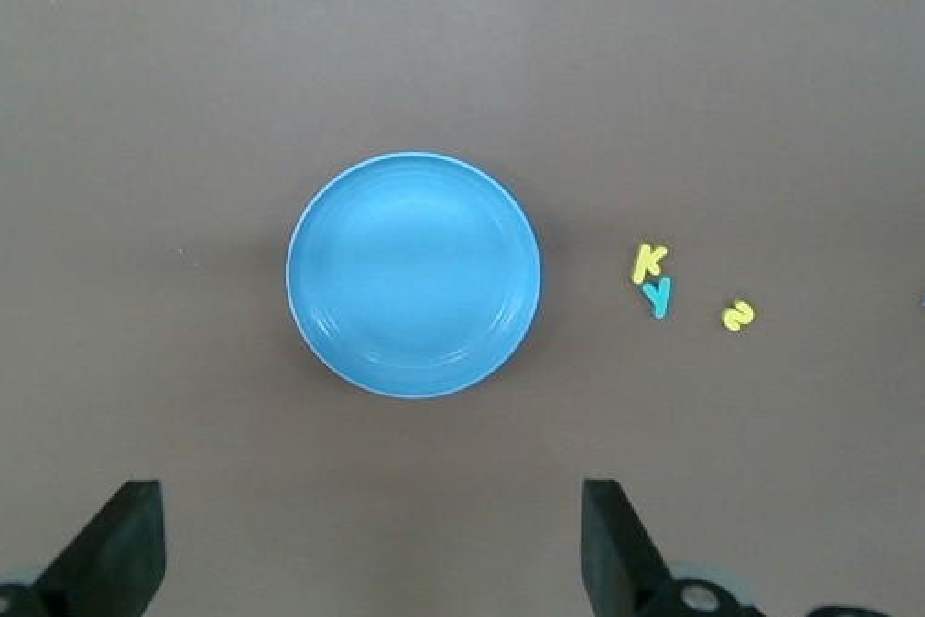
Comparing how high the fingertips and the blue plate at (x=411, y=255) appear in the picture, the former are lower.
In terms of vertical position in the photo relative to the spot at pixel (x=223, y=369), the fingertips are further down.
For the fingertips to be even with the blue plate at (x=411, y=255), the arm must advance 0.408m.
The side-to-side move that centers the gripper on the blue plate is 0.003m right.
